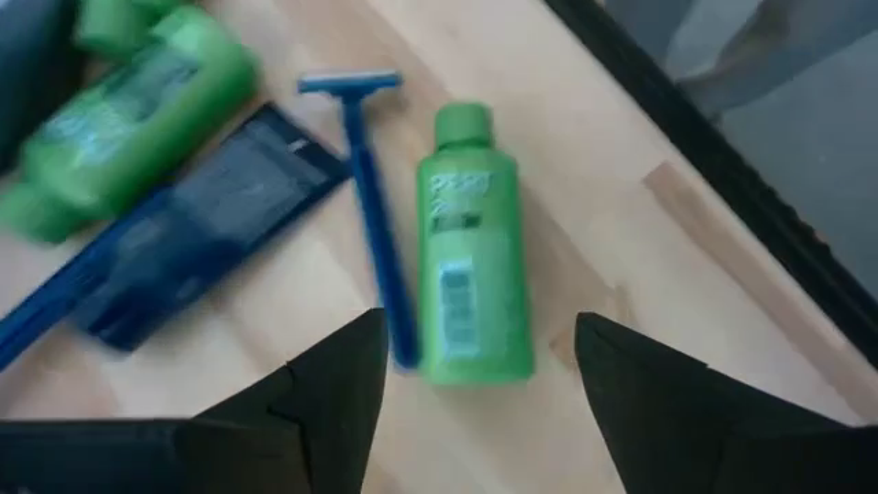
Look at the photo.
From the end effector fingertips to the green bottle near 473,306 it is 28 mm.
